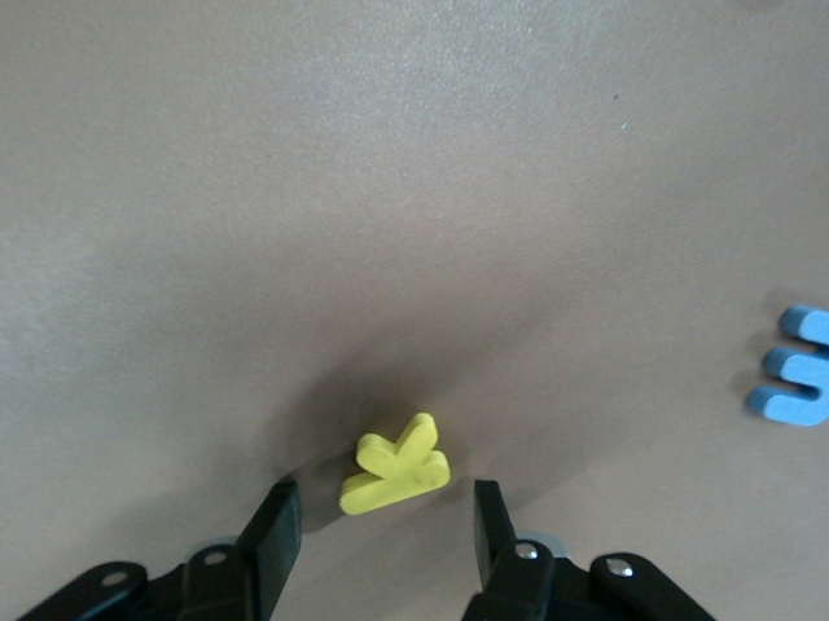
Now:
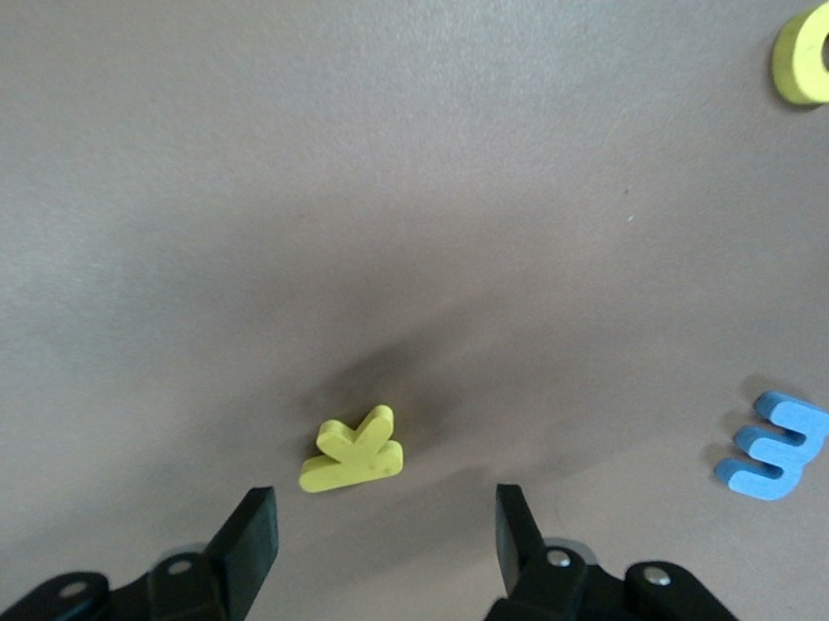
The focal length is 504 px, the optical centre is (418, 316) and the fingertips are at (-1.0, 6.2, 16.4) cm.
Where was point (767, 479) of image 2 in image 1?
[805, 402]
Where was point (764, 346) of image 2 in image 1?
[782, 256]
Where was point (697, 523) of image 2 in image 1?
[735, 465]
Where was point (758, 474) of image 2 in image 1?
[794, 397]
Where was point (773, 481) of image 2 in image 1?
[812, 404]
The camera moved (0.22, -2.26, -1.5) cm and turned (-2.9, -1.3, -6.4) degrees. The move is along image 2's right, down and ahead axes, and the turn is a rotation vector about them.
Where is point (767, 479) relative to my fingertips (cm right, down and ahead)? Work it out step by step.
Match in image 1: (805, 402)
Lens distortion: small
Corrected for the turn = (805, 402) rotated by (2.9, 1.3, 6.4) degrees = (809, 421)
Shift in y = 421 - 479 = -58 px
Pixels from centre = 421 - 316 = 105 px
Depth = (focal length * move down - pixels from centre * move ahead) / shift = (504 * (-2.26) - 105 * (-1.5)) / (-58) = (-1139.04 - (-157.5)) / (-58) = -981.54 / (-58) = 16.9 cm
Right of the camera: about 11.9 cm
Down from the camera: about 5.6 cm
From the fingertips = (right, down, depth) - fingertips = (11.9, 5.6, 16.9) - (-1.0, 6.2, 16.4) = (12.9, -0.6, 0.5) cm
Would the fingertips close on that exact spot? no
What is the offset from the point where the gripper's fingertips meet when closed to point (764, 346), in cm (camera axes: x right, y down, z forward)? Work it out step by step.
Match in image 1: (782, 256)
Lens distortion: small
Corrected for the turn = (782, 256) rotated by (2.9, 1.3, 6.4) degrees = (808, 271)
Shift in y = 271 - 346 = -75 px
Pixels from centre = 271 - 316 = -45 px
Depth = (focal length * move down - pixels from centre * move ahead) / shift = (504 * (-2.26) - (-45) * (-1.5)) / (-75) = (-1139.04 - 67.5) / (-75) = -1206.54 / (-75) = 16.1 cm
Right of the camera: about 11.2 cm
Down from the camera: about 1.0 cm
From the fingertips = (right, down, depth) - fingertips = (11.2, 1.0, 16.1) - (-1.0, 6.2, 16.4) = (12.2, -5.2, -0.3) cm
Would the fingertips close on that exact spot? no
